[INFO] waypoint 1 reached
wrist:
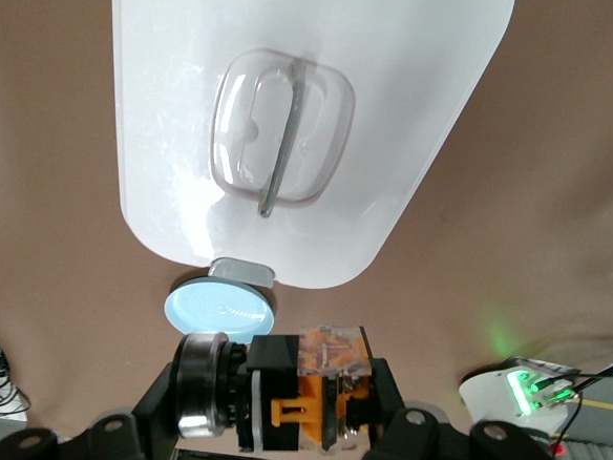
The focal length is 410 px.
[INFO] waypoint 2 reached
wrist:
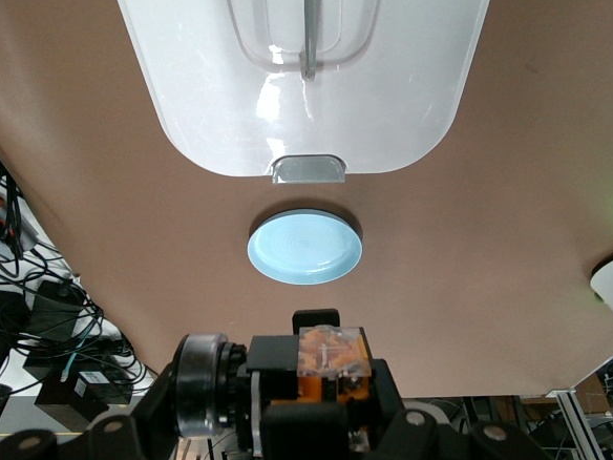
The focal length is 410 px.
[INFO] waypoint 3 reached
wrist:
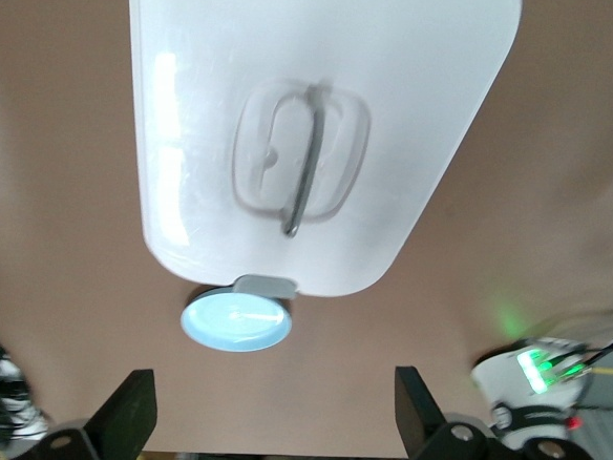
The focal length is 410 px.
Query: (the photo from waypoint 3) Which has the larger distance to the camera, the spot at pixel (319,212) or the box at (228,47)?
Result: spot at pixel (319,212)
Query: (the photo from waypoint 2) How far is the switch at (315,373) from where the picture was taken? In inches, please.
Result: 5.0
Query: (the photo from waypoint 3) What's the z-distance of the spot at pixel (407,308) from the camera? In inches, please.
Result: 28.4
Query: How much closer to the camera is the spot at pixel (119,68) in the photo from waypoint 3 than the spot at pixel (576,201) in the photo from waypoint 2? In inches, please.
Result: 8.0
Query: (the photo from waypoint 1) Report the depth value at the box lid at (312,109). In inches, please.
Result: 11.2
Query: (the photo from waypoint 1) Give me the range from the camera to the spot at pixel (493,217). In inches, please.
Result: 21.7
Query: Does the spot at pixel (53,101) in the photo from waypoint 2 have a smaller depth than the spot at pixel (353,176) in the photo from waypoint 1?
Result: No.
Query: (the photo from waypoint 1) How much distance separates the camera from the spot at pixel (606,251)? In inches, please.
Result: 23.1
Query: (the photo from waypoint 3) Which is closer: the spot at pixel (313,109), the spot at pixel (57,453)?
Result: spot at pixel (57,453)
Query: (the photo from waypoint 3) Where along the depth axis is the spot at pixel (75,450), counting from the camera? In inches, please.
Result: 4.0
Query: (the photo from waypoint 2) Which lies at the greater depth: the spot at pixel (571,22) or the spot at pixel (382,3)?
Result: spot at pixel (571,22)
